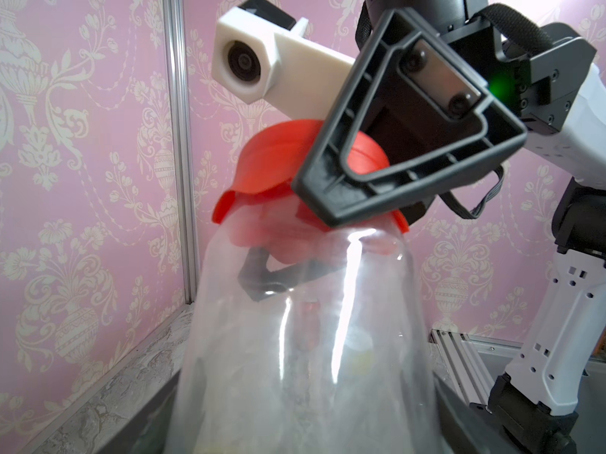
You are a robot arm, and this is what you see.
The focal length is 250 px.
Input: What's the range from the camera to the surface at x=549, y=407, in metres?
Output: 0.33 metres.
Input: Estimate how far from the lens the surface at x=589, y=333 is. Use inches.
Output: 12 inches.
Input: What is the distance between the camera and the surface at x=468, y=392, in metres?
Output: 0.53 metres.
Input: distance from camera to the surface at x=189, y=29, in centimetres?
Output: 64 centimetres.
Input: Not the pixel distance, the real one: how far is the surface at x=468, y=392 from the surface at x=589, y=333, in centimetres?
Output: 30 centimetres.
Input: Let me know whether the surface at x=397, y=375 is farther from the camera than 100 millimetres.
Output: No.
